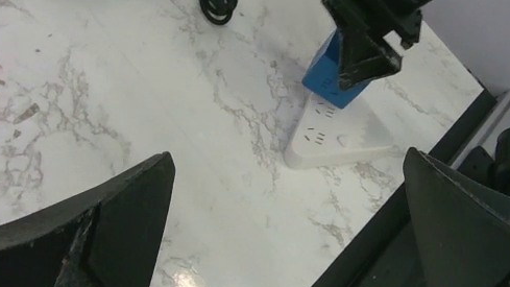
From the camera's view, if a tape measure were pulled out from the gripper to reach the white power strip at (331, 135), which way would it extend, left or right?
right

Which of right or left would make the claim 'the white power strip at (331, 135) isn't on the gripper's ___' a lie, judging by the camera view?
right

